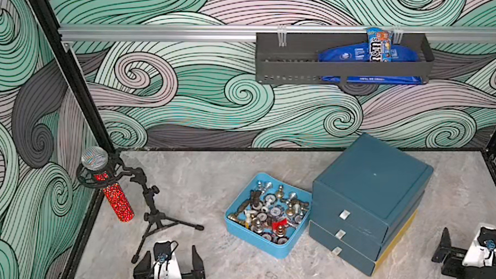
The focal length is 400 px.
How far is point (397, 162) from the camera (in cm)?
90.9
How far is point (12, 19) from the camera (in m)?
0.85
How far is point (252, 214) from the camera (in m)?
1.07
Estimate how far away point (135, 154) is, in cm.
123.9
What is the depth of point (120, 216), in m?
0.98
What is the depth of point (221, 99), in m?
1.15
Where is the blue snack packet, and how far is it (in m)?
(350, 51), 0.949 m
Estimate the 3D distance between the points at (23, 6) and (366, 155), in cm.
82.6
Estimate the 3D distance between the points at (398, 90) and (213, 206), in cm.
60.5
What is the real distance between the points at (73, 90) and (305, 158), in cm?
66.6
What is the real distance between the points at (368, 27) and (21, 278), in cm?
96.6
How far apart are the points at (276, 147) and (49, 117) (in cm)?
62.0
